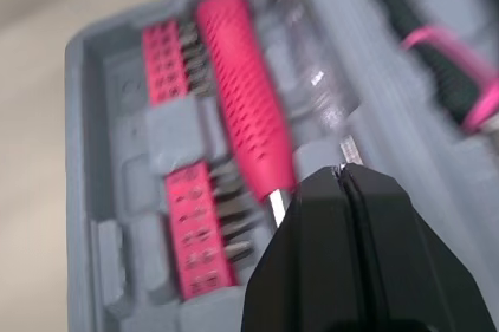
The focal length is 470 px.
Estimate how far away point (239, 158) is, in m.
0.167
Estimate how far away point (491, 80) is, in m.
0.162
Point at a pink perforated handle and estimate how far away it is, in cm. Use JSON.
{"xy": [251, 108], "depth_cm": 17.4}
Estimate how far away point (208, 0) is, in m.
0.211
